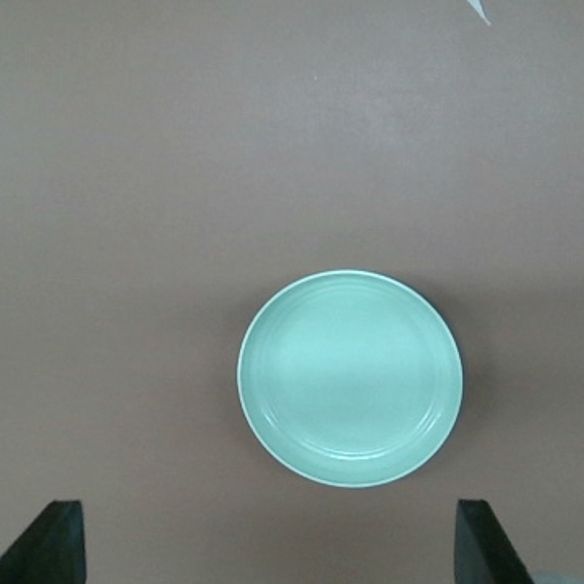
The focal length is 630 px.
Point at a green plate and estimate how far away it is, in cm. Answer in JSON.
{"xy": [347, 362], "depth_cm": 57.0}
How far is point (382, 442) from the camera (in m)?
0.574
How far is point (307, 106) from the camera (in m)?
0.546
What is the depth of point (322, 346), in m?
0.571
